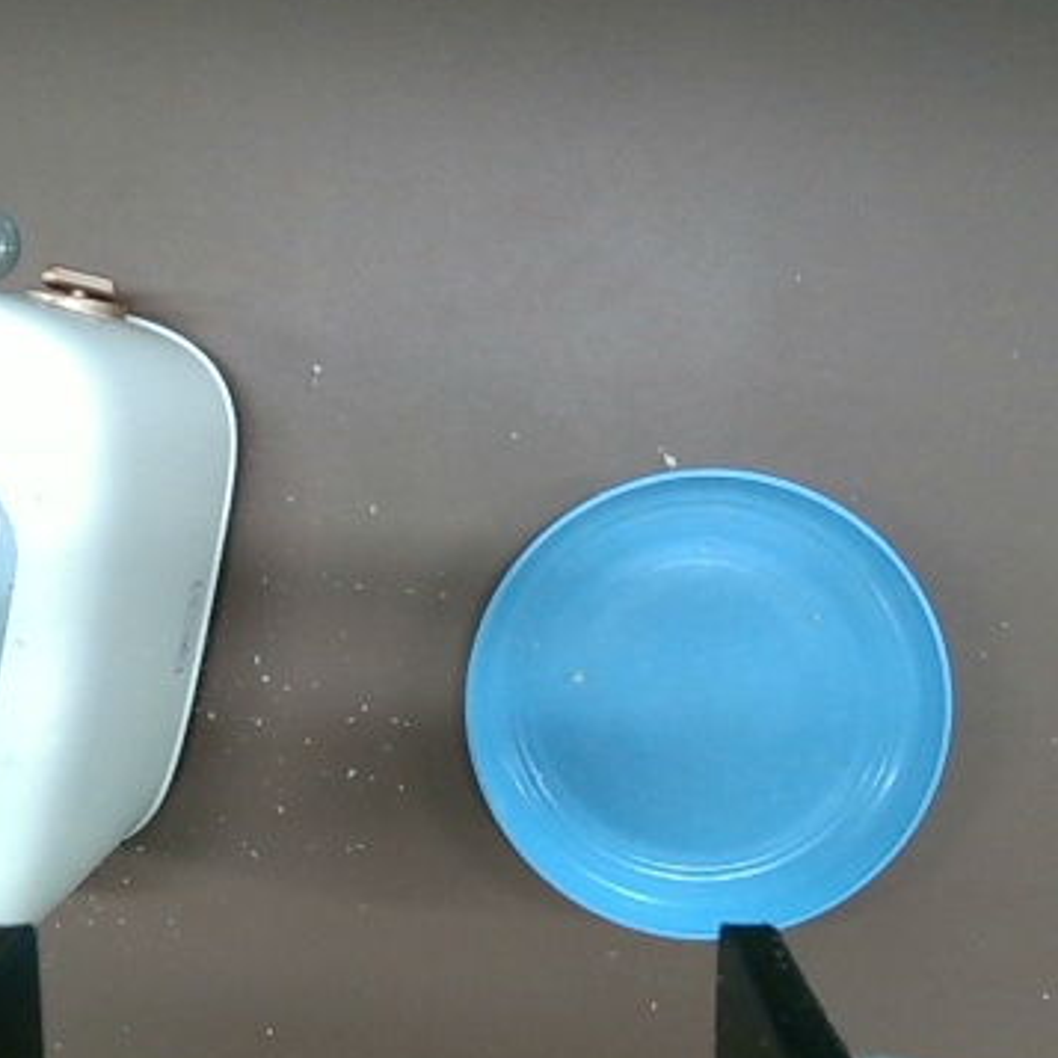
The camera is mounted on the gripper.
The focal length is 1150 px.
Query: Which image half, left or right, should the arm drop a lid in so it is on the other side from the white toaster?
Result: Right
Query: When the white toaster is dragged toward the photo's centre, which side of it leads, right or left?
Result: Right
